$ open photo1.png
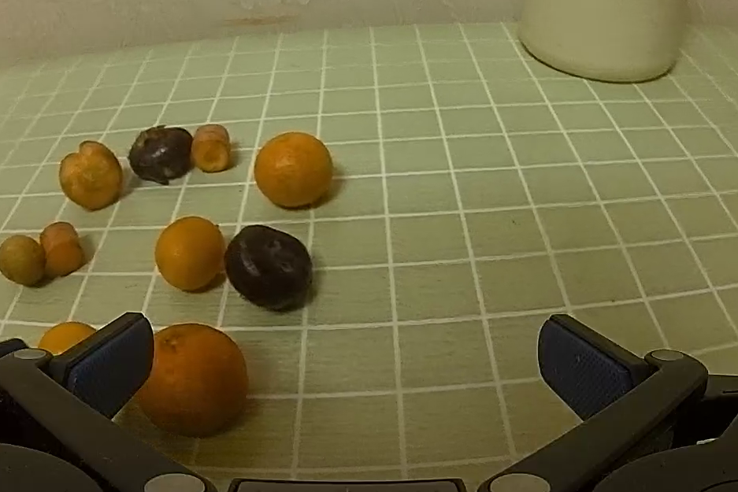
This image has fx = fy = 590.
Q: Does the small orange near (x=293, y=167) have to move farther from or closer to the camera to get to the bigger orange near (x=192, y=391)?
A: Closer.
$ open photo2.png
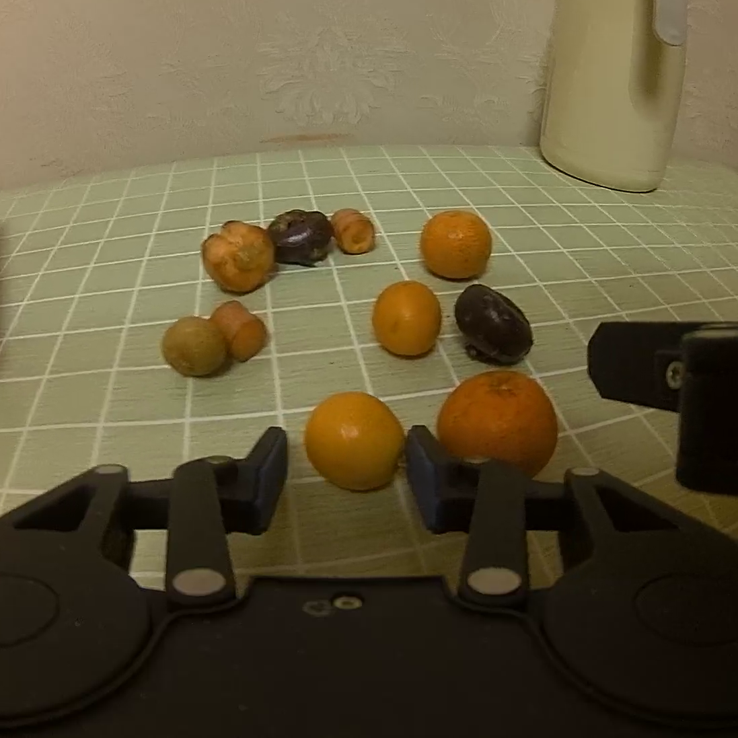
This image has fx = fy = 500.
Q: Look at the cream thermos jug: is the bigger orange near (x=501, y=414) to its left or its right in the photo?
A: Left.
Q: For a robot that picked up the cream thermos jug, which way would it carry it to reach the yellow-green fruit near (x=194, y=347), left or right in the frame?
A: Left.
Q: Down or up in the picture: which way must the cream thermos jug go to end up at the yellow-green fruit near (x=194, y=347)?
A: Down.
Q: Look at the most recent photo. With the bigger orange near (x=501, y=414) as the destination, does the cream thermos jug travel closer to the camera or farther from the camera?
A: Closer.
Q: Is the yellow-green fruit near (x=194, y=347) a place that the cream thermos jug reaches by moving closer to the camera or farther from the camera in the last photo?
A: Closer.
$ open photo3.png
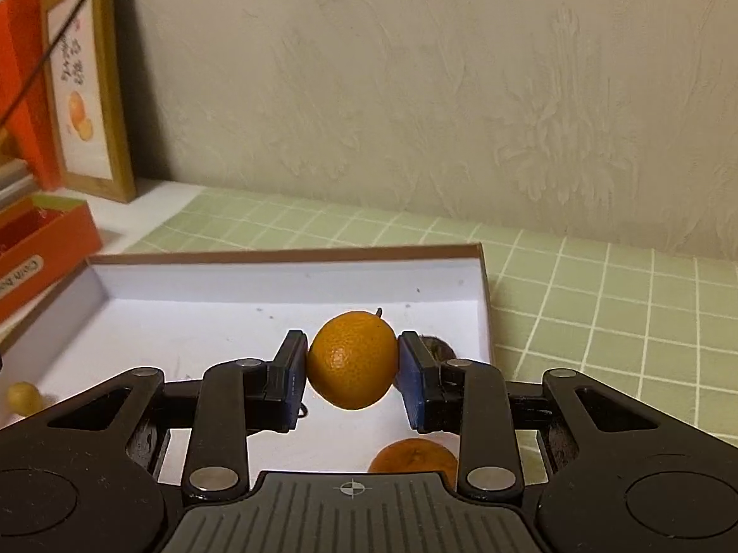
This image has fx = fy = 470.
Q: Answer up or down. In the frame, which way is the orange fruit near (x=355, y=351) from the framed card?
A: Down.
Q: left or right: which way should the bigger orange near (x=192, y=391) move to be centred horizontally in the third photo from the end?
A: Right.
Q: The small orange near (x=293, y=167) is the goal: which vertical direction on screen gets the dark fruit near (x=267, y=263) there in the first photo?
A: Up.
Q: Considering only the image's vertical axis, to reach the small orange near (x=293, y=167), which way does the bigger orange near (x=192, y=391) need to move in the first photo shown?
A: Up.
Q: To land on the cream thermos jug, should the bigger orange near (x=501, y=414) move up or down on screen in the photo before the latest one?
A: Up.
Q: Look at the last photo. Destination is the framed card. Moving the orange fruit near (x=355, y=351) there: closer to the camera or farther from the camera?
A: Farther.
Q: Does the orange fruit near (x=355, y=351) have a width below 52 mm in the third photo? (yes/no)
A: Yes.
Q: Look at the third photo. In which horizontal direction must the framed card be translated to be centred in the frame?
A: Right.
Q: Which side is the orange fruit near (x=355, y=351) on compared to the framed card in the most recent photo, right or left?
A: Right.
